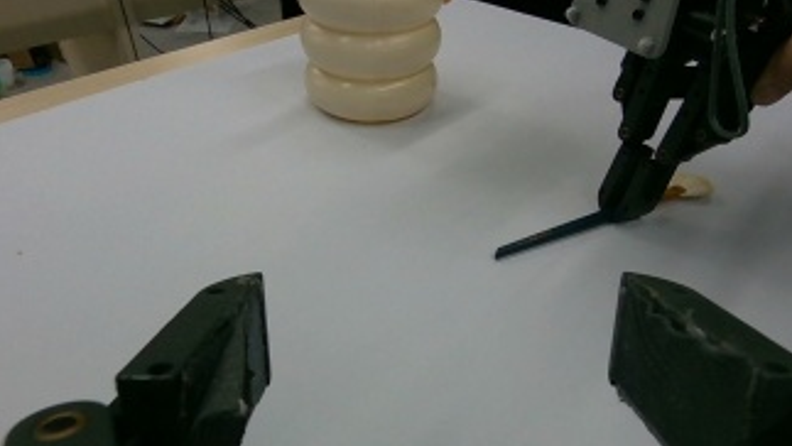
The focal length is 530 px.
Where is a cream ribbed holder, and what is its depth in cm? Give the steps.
Location: (371, 35)
Endpoints: (305, 49), (437, 49)
Span in the image = 437 - 305 = 132 px
True span: about 9.4 cm
Distance from the camera = focal length * true span / span in the image = 530 * 9.4 / 132 = 37.7 cm
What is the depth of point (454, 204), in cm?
32.8
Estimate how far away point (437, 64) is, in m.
0.492
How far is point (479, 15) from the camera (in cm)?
59.8
